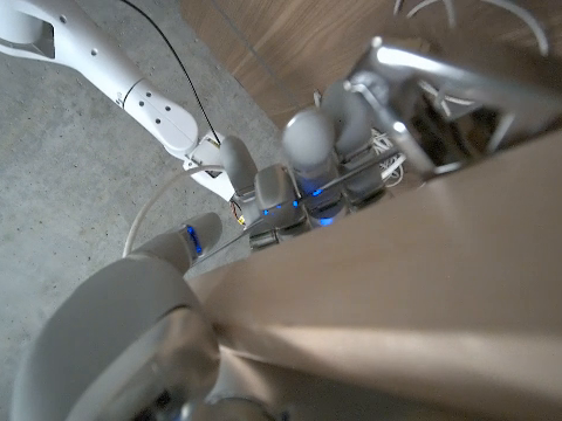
distance from camera to the point at (208, 88) = 33.2in
distance from camera to the point at (379, 28) = 15.5in
distance from camera to the point at (137, 170) = 30.9in
distance from camera to the point at (213, 118) = 34.1in
distance from camera to the point at (122, 42) = 28.4in
distance from camera to the point at (184, 142) = 16.9in
camera range to the point at (87, 264) = 30.1in
